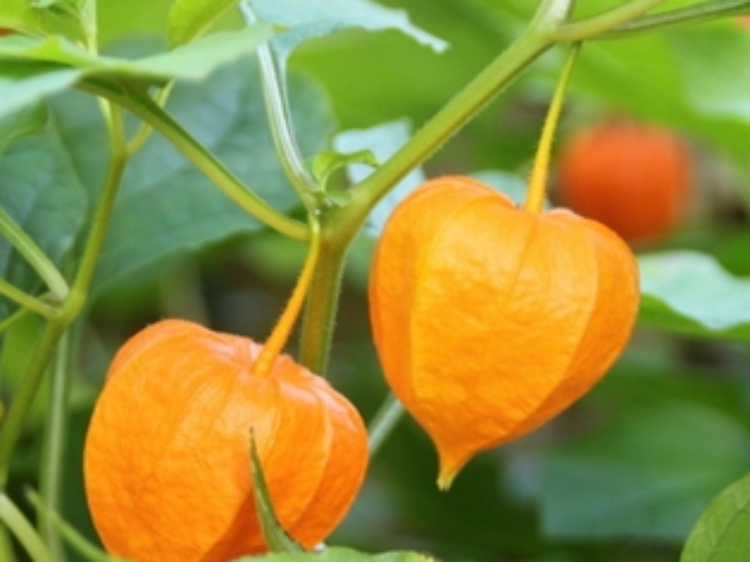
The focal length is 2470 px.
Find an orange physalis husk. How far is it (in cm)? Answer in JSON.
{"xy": [208, 451], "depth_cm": 39.4}
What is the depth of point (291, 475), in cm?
39.8
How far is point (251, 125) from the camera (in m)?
0.568
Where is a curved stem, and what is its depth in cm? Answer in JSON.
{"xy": [203, 160], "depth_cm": 43.4}
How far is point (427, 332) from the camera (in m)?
0.404
